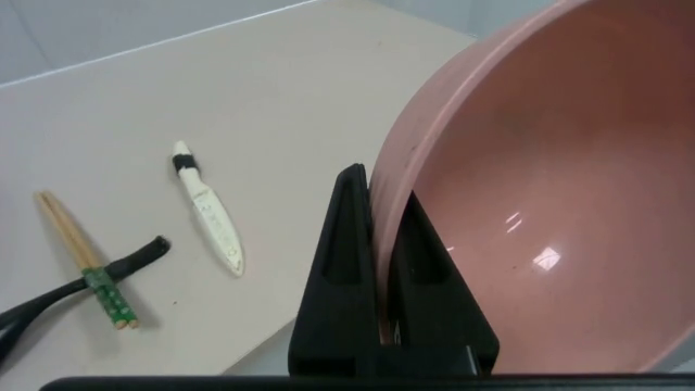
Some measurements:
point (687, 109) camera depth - 0.13m
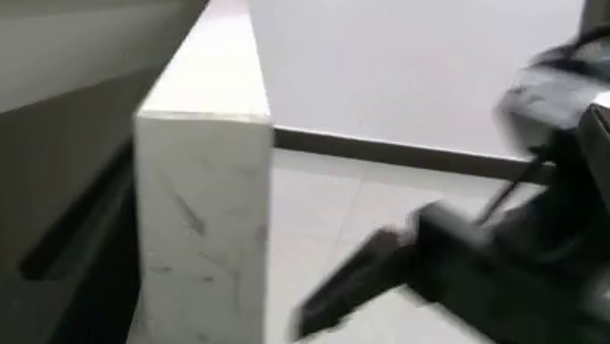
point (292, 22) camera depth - 1.78m
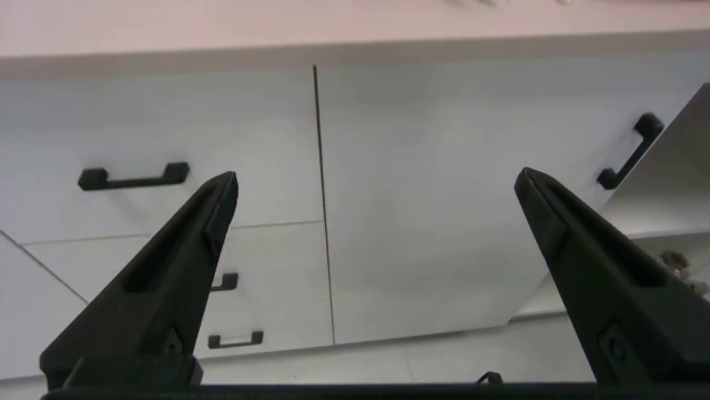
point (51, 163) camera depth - 0.35m
